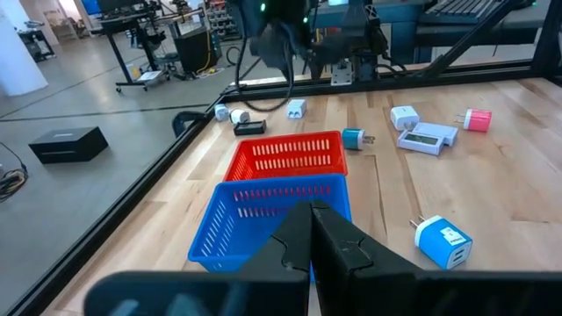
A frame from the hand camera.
Imagine wiping the image blank with a sideways stroke beginning at the left border. Does the small blue block @ 442,240 vanish ahead of the centre point? no
If the small blue block @ 442,240 had to be moved to sit on the centre marker, should it go right or left? left
